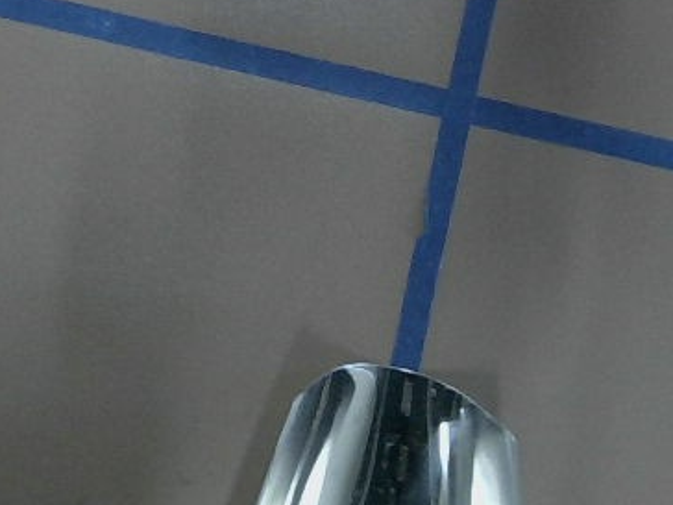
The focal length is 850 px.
Estimate how far the spot at pixel (583, 363) lies from the spot at pixel (409, 63) in the physical scene. Give it in centimeters. Digits only.
11.7
At what distance from the camera does the spot at pixel (631, 259) appear? Give it in centimeters. Digits only.
29.6
Please report the distance between the lens and the spot at pixel (402, 404). Give it in centimeters. Digits only.
27.0
distance from camera to the spot at pixel (646, 98)? Give it in centimeters. Digits only.
30.0
Compute the depth of the spot at pixel (583, 363) in camera coordinates. Give it in centimeters. Digits only.
29.3
